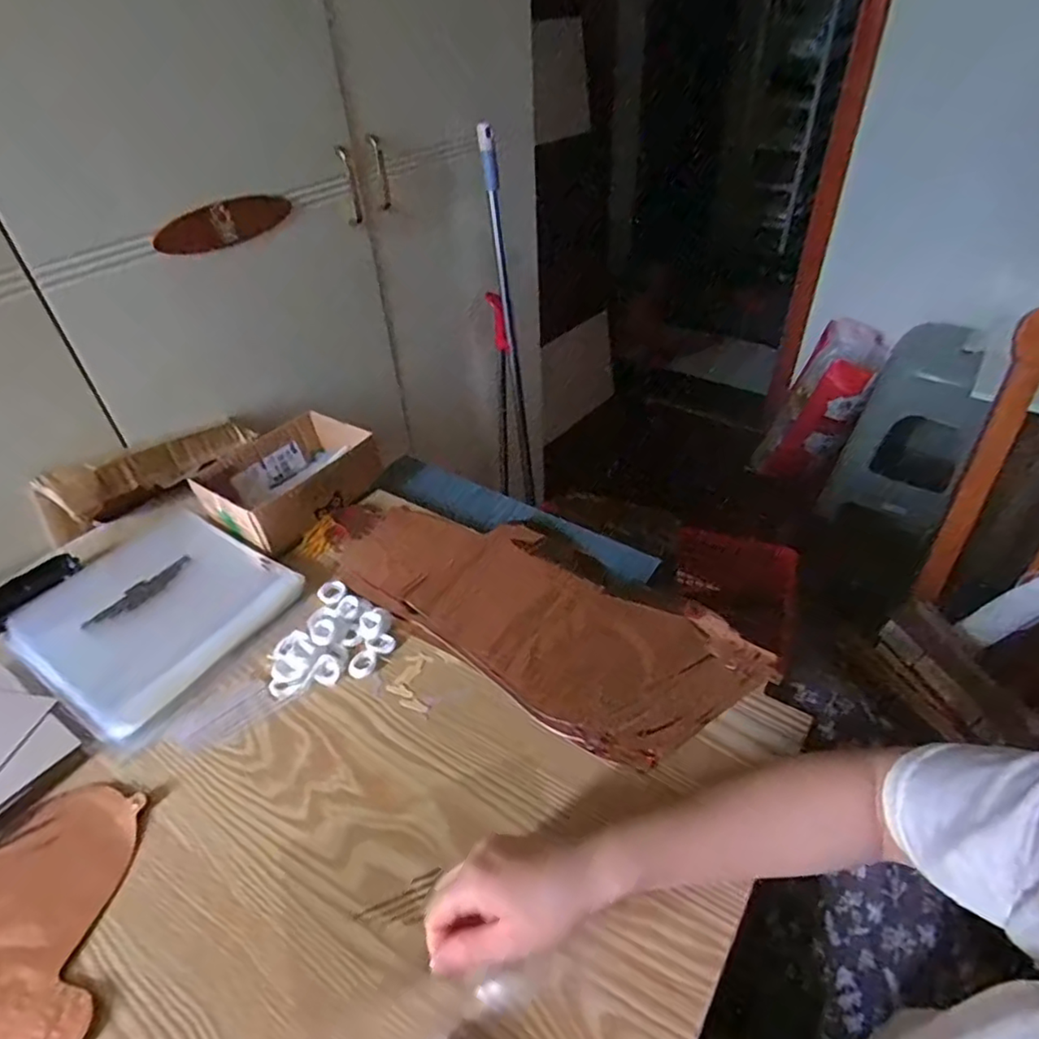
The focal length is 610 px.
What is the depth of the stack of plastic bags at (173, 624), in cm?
62.5
